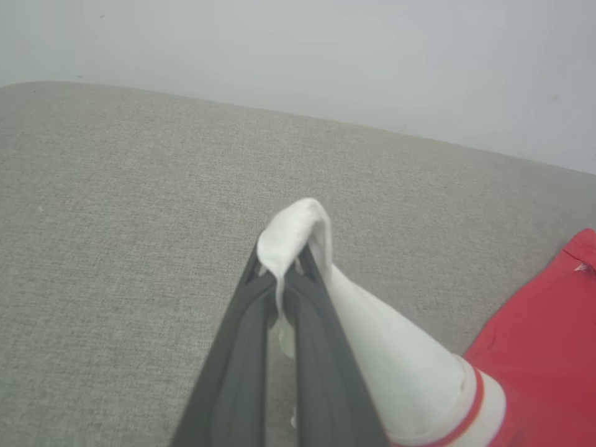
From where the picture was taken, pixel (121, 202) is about 23.7 cm away.
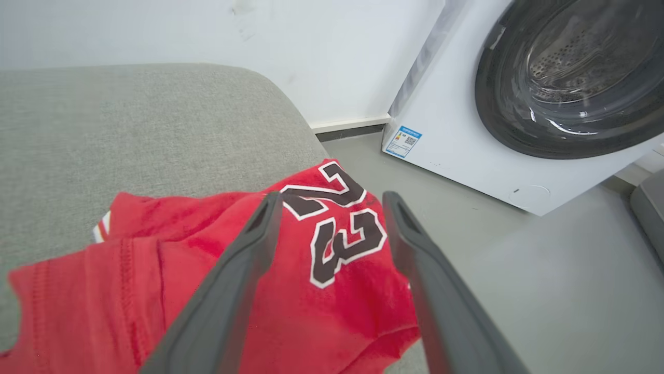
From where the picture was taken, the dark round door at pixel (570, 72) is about 53.3 cm away.
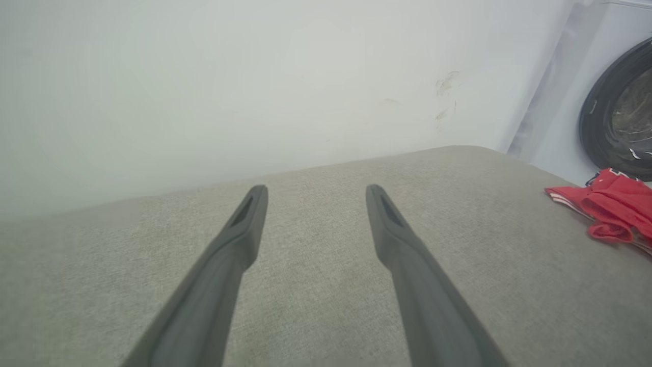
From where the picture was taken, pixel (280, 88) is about 48.8 cm away.
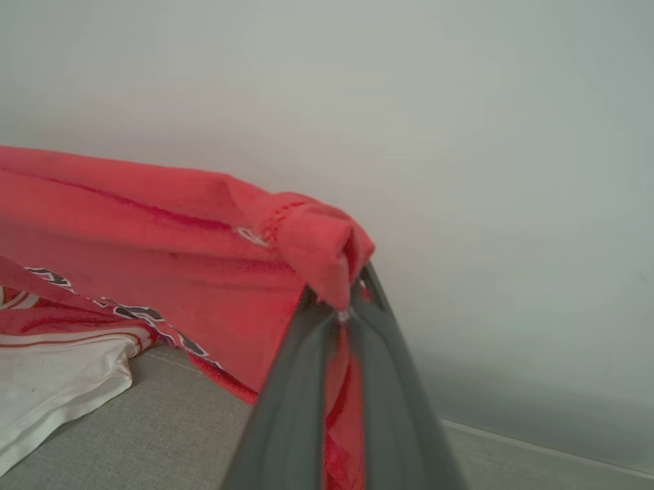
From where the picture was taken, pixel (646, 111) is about 16.2 cm away.
